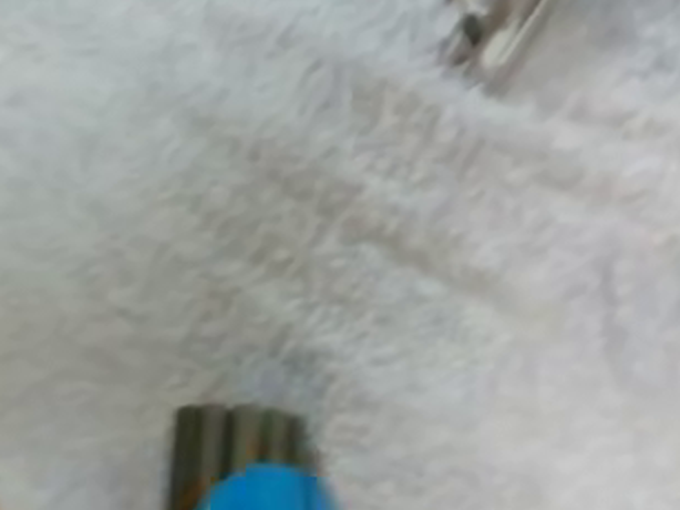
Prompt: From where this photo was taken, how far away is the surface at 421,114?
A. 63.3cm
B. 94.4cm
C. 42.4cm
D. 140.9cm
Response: C

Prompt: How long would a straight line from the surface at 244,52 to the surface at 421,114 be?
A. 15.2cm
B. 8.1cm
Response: B

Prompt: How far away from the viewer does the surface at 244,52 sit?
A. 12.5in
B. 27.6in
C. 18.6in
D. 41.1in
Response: C

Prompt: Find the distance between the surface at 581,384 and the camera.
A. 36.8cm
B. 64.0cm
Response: A

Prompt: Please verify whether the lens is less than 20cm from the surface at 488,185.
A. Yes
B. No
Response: B

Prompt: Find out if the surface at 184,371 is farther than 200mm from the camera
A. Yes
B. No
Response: A

